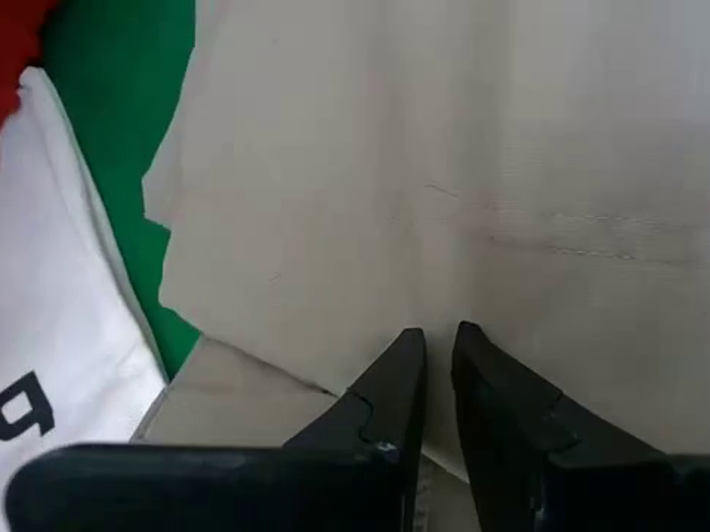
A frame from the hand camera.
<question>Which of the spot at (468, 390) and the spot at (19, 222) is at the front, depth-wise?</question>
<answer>the spot at (468, 390)</answer>
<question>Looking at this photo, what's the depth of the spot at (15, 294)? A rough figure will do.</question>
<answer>22 cm</answer>
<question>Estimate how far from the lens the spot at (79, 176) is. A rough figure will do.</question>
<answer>22 cm</answer>
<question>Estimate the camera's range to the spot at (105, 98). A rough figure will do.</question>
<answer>24 cm</answer>
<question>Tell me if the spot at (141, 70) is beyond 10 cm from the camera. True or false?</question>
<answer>true</answer>
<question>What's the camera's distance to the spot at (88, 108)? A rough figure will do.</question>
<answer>24 cm</answer>
